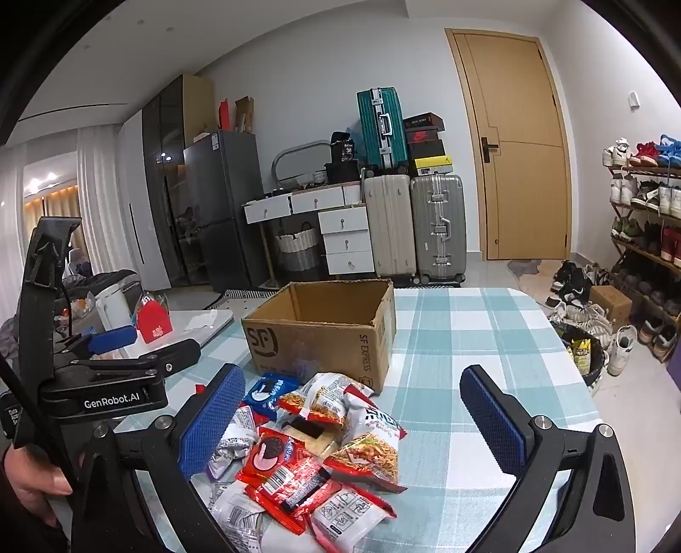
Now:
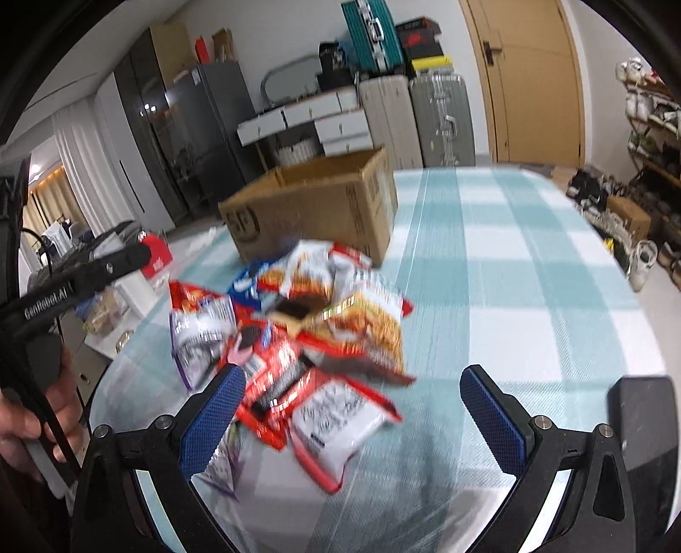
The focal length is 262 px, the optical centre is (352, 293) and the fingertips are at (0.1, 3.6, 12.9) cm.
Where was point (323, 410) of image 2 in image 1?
[339, 509]
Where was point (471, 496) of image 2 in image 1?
out of view
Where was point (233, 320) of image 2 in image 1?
[254, 428]
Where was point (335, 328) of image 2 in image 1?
[352, 457]
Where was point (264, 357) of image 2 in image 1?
[291, 469]
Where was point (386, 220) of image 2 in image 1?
[387, 352]
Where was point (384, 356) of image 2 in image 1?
[385, 474]
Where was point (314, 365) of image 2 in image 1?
[330, 477]
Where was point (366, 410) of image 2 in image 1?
[372, 510]
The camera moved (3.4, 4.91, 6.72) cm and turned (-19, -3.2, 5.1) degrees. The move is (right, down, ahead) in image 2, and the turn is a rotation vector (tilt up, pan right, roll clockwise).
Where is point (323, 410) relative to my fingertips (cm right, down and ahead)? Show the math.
In image 1: (339, 509)
Lens distortion: too large to triangulate
Depth ≈ 16.5 cm
Right of the camera ≈ -2.0 cm
Down from the camera ≈ 7.9 cm
Offset = (right, down, depth) - fingertips = (-2.0, 7.9, 16.5) - (0.1, 3.6, 12.9) = (-2.1, 4.3, 3.6) cm
Between the fingers? no
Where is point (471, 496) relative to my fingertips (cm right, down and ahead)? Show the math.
In image 1: out of view, so can't triangulate
Depth ≈ 11.5 cm
Right of the camera ≈ 7.5 cm
Down from the camera ≈ 12.8 cm
Offset = (right, down, depth) - fingertips = (7.5, 12.8, 11.5) - (0.1, 3.6, 12.9) = (7.4, 9.2, -1.4) cm
Between the fingers? no
